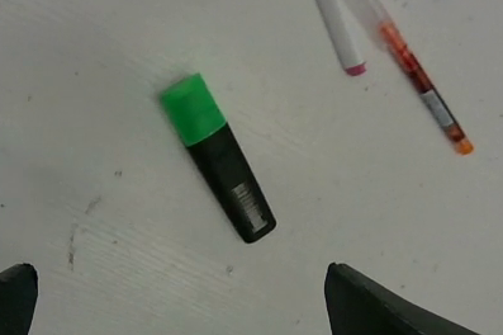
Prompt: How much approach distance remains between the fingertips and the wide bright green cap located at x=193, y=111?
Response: Around 13.2 cm

